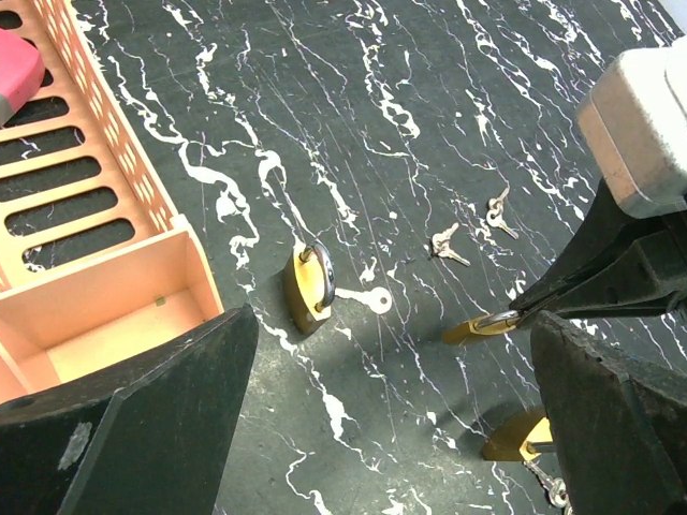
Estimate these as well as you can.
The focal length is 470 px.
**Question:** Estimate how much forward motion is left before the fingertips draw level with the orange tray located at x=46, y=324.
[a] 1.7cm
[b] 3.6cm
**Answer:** [b]

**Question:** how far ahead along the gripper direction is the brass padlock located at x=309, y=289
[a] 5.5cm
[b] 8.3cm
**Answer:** [b]

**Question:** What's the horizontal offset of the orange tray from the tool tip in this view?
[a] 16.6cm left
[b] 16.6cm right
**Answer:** [a]

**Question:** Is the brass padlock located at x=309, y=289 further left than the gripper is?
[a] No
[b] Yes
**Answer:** [b]

